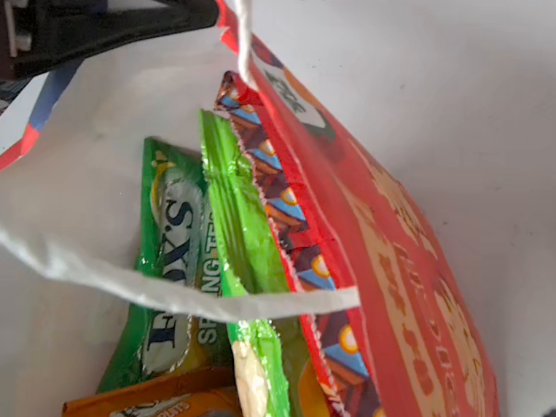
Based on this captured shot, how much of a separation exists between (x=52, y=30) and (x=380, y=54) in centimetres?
33.3

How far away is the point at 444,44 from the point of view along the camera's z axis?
1.428 ft

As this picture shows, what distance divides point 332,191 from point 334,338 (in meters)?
0.049

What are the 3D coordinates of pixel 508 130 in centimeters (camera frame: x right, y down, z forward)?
(19.4, -6.0, 37.8)

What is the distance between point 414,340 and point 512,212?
22.9 cm

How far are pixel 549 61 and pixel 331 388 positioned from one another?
0.360 m

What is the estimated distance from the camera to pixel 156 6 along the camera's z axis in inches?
8.11

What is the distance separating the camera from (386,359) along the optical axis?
0.497ft

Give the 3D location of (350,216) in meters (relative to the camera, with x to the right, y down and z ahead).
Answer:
(0.027, 0.002, 0.174)

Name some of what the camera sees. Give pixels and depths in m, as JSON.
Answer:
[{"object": "large red packet", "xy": [295, 217], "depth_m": 0.161}, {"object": "green chip bag", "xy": [255, 254], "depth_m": 0.197}]

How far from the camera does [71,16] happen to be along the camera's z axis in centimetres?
20.4

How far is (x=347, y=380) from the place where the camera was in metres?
0.144

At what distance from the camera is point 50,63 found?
0.205 metres

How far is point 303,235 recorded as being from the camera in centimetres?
15.9

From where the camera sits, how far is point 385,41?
469mm
